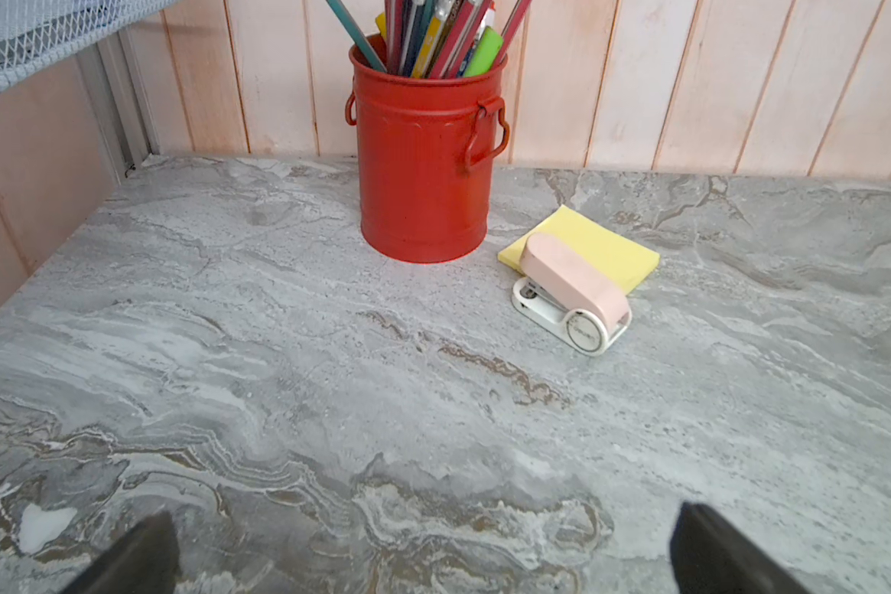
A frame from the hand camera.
Prompt: What is the remaining forward travel for the fingers to reach the red pencil cup at pixel x=425, y=168?
Response: About 8.6 in, forward only.

Prompt: In 3D, how far are the fingertips from the pink stapler at pixel x=574, y=295?
Response: About 7.6 in.

Prompt: Check whether the end effector's approach axis comes within 0.99 in of the red pencil cup at pixel x=425, y=168.
Response: yes

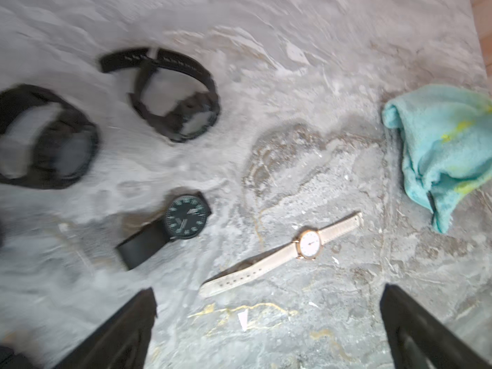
Prompt: What is the remaining forward travel for the fingers to reach the white watch at pixel x=308, y=243?
Response: About 5.7 in, forward only.

Prompt: In 3D, how far are the fingertips from the cloth at pixel x=448, y=144?
Response: About 12.6 in.

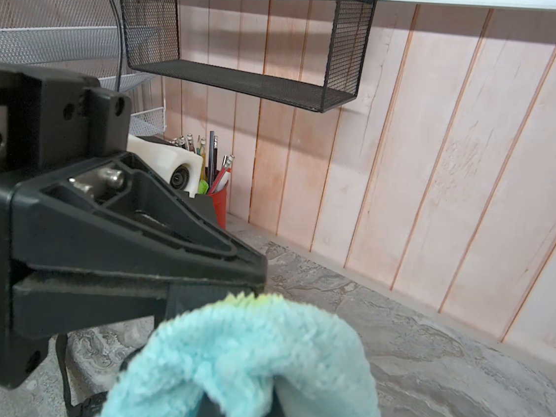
Prompt: What is the remaining forward travel for the fingers to reach the hanging strap at pixel x=65, y=383?
Response: About 6.9 in, forward only.

